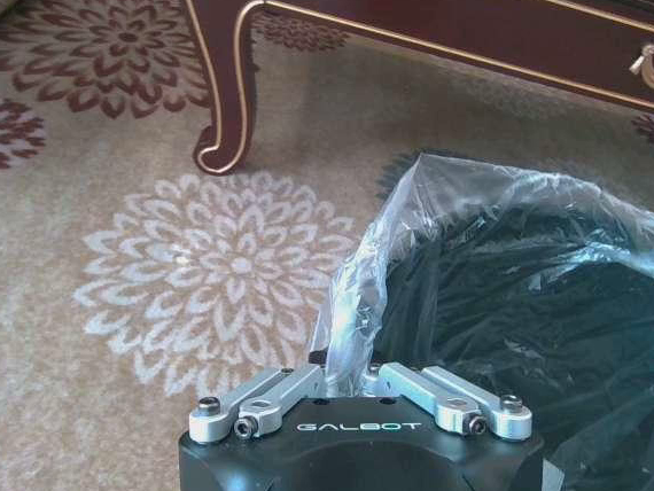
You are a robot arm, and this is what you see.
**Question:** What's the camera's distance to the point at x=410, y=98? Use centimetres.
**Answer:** 113.4

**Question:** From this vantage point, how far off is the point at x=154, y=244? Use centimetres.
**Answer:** 67.8

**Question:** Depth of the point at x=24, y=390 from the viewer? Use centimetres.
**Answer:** 50.8

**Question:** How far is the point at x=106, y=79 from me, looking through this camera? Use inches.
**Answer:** 35.5

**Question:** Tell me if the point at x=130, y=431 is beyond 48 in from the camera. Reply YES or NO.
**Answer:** NO

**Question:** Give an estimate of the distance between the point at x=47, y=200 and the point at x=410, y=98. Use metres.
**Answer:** 0.833

